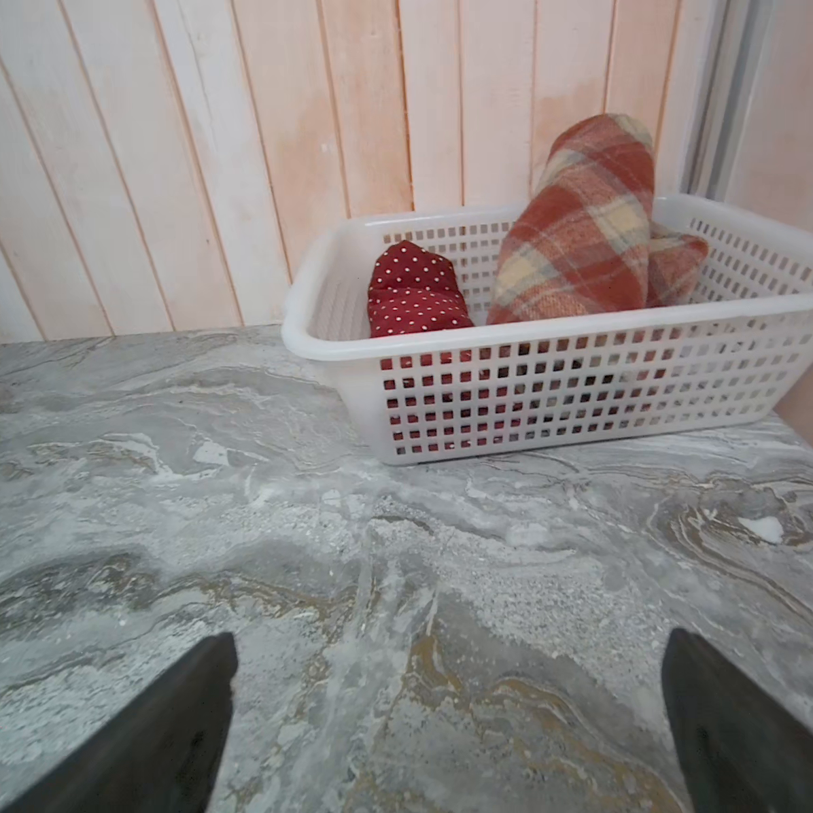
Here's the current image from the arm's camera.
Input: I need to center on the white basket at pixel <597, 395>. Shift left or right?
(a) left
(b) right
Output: (b) right
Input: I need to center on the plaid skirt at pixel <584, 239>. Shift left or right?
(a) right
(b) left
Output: (a) right
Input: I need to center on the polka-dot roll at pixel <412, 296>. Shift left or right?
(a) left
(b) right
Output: (a) left
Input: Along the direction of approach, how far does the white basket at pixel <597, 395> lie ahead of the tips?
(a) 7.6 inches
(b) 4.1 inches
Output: (a) 7.6 inches
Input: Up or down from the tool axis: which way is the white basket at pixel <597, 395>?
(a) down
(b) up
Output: (a) down
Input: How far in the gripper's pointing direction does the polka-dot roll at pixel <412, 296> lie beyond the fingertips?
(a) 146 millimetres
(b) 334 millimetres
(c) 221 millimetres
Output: (b) 334 millimetres
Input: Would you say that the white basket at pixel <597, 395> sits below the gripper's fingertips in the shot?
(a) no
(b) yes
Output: (a) no
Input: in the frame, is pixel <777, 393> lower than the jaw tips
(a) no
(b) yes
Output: (a) no
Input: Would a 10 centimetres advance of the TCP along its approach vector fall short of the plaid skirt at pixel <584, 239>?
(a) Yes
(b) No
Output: (a) Yes
